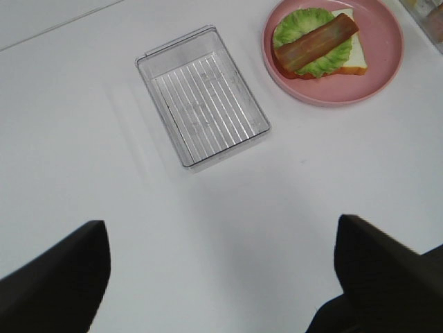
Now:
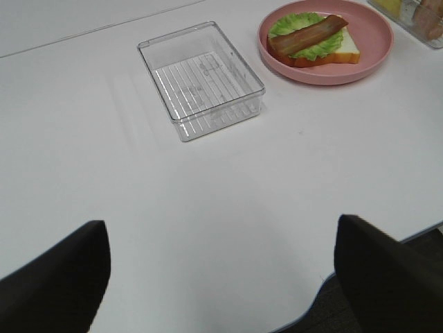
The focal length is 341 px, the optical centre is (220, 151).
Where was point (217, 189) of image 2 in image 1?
[227, 226]
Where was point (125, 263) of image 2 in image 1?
[154, 300]
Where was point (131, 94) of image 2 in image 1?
[134, 111]
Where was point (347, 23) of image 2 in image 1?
[357, 29]
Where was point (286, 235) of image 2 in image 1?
[288, 273]
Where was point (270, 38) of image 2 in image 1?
[276, 47]
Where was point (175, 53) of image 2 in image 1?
[174, 60]
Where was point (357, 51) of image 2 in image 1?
[365, 65]
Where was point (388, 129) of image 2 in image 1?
[385, 159]
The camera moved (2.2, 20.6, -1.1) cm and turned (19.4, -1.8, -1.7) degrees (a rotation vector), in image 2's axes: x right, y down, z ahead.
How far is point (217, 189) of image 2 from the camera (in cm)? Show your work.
Match in image 1: (227, 226)
Lens distortion: small
With the camera's turn undone = (227, 226) rotated by (-19.4, 1.8, 1.7) degrees = (235, 363)
Shift in y = 363 - 189 = 174 px
Pixels from centre = 363 - 151 = 212 px
Depth = (focal length * move down - pixels from centre * move ahead) / shift = (341 * 20.6 - 212 * (-1.1)) / 174 = (7024.6 - (-233.2)) / 174 = 7257.8 / 174 = 41.7 cm
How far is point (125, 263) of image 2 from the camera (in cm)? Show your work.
Match in image 1: (154, 300)
Lens distortion: small
With the camera's turn undone = (154, 300) rotated by (-19.4, 1.8, 1.7) degrees = (143, 464)
Shift in y = 464 - 263 = 201 px
Pixels from centre = 464 - 151 = 313 px
Depth = (focal length * move down - pixels from centre * move ahead) / shift = (341 * 20.6 - 313 * (-1.1)) / 201 = (7024.6 - (-344.3)) / 201 = 7368.9 / 201 = 36.7 cm
